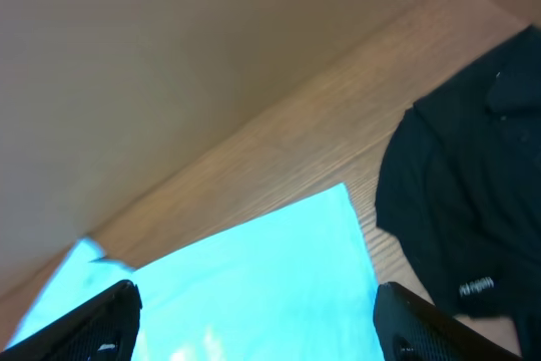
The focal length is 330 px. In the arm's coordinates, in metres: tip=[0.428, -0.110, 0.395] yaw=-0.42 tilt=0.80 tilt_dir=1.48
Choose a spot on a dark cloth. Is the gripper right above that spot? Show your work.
Dark cloth: at (478, 197)
Where the gripper would land: (346, 289)
Error right in the image ≈ 0.176 m
Error up in the image ≈ 0.115 m
Image right, in the arm's axes = (cos(yaw), sin(yaw)) = (cos(-0.42), sin(-0.42)) = (0.913, -0.408)
Image up, in the arm's axes = (-sin(yaw), cos(yaw)) = (0.408, 0.913)
Move = error right × image right + error up × image up = 0.176 × (0.913, -0.408) + 0.115 × (0.408, 0.913) = (0.208, 0.033) m
New position = tip + move = (0.428, -0.110) + (0.208, 0.033) = (0.636, -0.077) m
Distance to move = √(0.208² + 0.033²) = 0.211 m
Lined up (within 0.02 m)? 0.211 ≥ 0.02, so no
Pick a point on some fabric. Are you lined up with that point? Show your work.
Fabric: at (260, 295)
Where the gripper would land: (346, 289)
Error right in the image ≈ -0.128 m
Error up in the image ≈ -0.010 m
Image right, in the arm's axes = (cos(yaw), sin(yaw)) = (cos(-0.42), sin(-0.42)) = (0.913, -0.408)
Image up, in the arm's axes = (-sin(yaw), cos(yaw)) = (0.408, 0.913)
Move = error right × image right + error up × image up = -0.128 × (0.913, -0.408) + (-0.010) × (0.408, 0.913) = (-0.121, 0.043) m
New position = tip + move = (0.428, -0.110) + (-0.121, 0.043) = (0.307, -0.067) m
Distance to move = √((-0.121)² + 0.043²) = 0.128 m
Lined up (within 0.02 m)? 0.128 ≥ 0.02, so no
